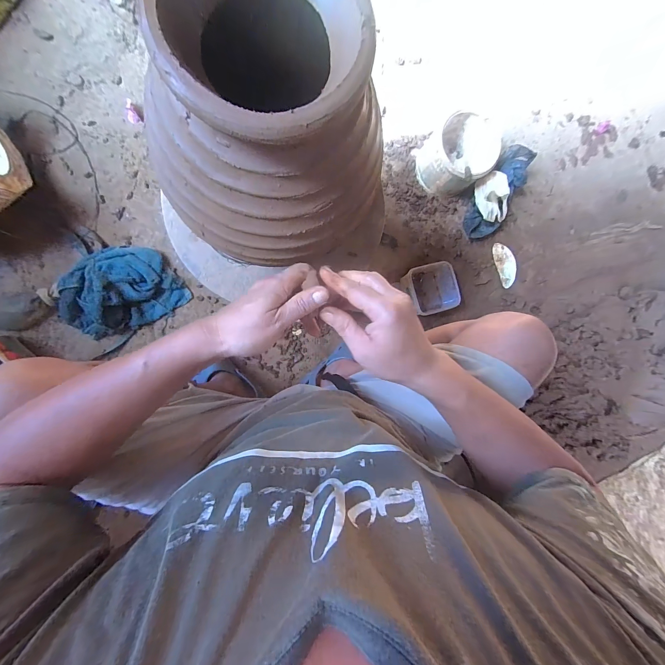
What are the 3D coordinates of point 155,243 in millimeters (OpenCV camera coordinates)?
(-460, -230, 749)

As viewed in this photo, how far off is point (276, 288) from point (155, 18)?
0.212 meters

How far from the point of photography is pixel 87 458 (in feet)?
0.902

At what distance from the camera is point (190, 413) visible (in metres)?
0.422

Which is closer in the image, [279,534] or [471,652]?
[471,652]

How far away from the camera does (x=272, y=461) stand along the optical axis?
28.6 cm

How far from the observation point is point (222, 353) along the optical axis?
0.286 metres

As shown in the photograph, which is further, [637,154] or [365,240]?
[637,154]

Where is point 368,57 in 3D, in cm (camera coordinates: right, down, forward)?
(2.9, -22.0, 23.0)

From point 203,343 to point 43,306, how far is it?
27.78 inches

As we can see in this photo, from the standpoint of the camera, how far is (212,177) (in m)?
0.279

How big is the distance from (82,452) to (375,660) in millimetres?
286

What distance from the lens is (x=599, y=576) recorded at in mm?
193

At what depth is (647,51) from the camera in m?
1.080

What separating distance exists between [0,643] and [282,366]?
0.654 metres

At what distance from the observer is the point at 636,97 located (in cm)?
97.8

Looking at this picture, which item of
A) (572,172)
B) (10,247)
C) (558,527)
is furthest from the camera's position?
(572,172)

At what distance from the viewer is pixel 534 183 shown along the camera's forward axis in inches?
35.61

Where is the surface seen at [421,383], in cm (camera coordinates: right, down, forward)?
(9.6, 5.6, 31.3)

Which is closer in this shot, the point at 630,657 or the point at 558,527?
the point at 630,657

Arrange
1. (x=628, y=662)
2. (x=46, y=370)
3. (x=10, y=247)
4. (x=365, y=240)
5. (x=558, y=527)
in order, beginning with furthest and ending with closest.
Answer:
1. (x=10, y=247)
2. (x=365, y=240)
3. (x=46, y=370)
4. (x=558, y=527)
5. (x=628, y=662)

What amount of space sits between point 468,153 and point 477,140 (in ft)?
0.114

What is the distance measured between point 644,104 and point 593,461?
3.900 feet
